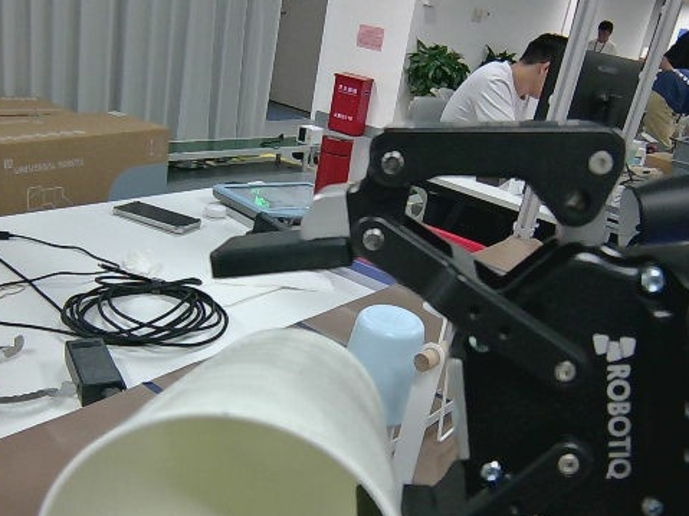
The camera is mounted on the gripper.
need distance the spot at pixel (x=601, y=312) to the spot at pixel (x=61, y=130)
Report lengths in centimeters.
Approx. 307.2cm
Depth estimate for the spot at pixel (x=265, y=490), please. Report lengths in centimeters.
Approx. 19.1cm
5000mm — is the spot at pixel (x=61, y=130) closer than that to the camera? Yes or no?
Yes
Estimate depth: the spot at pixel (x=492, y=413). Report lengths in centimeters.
Approx. 17.6cm
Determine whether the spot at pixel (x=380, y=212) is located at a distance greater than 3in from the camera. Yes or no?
Yes
